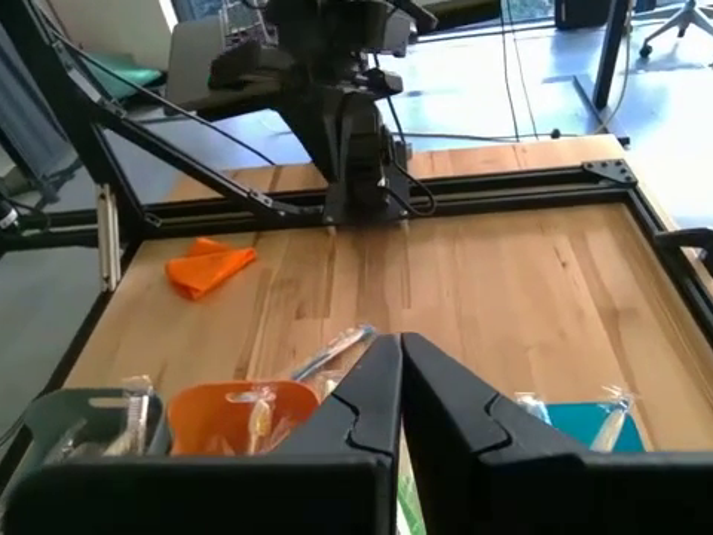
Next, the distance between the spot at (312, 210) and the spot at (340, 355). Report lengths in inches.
About 10.2 in
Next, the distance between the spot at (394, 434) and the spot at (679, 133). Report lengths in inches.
About 108.9 in
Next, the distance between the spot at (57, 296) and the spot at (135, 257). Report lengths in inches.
About 59.8 in
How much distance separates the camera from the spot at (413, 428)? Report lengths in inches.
About 3.5 in
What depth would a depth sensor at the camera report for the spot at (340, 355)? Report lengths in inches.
About 21.6 in
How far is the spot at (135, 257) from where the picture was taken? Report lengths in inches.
About 29.0 in
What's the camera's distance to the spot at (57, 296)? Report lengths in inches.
About 77.3 in
